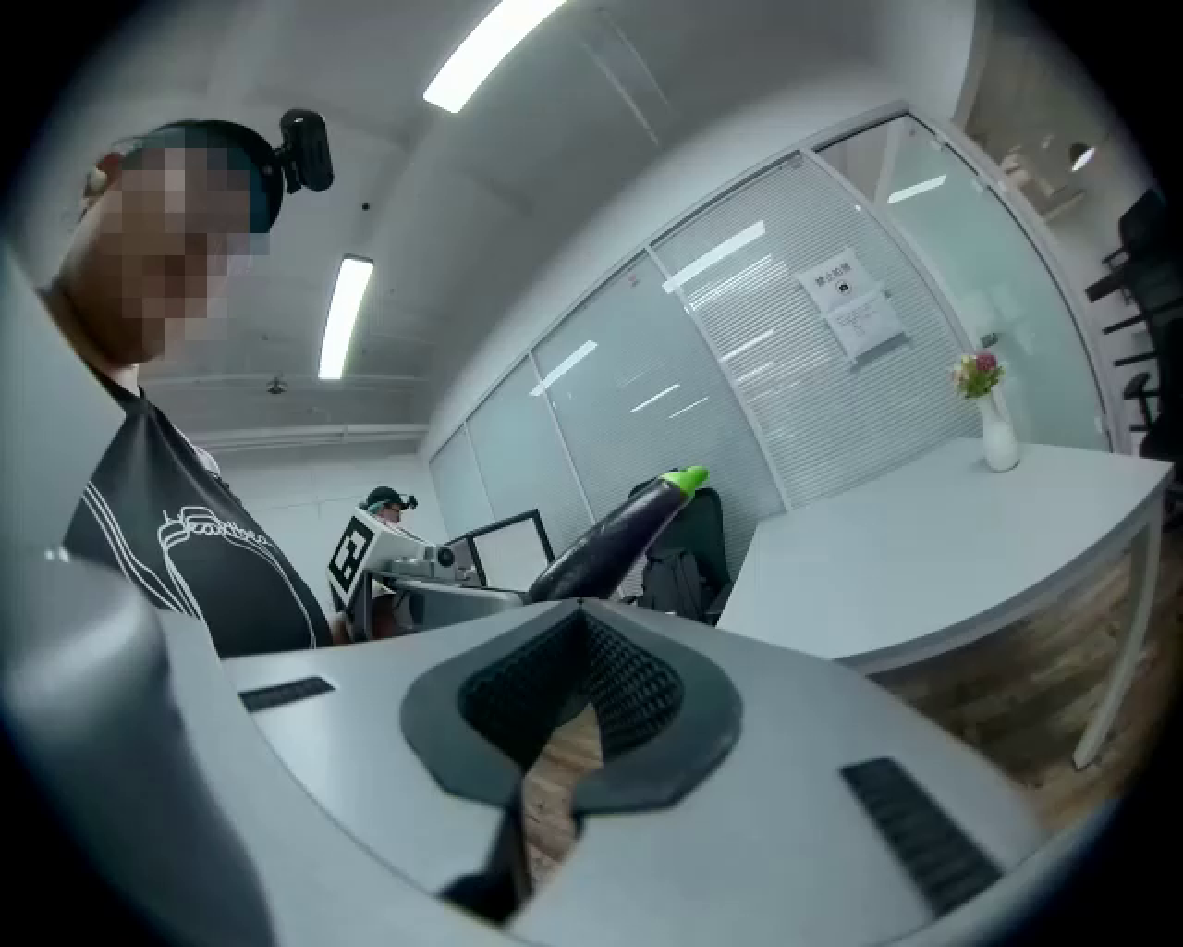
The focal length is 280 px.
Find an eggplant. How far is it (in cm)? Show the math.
Location: (620, 537)
Edge pixels: (601, 518), (638, 557)
Size in the image = sqrt((638 - 601)^2 + (557 - 518)^2) = 54 px
True size ≈ 3.2 cm
Distance = focal length * true size / size in the image = 280 * 3.2 / 54 = 16.6 cm
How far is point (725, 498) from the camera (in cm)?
138.1
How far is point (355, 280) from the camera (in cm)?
132.6
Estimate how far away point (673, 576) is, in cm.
124.7
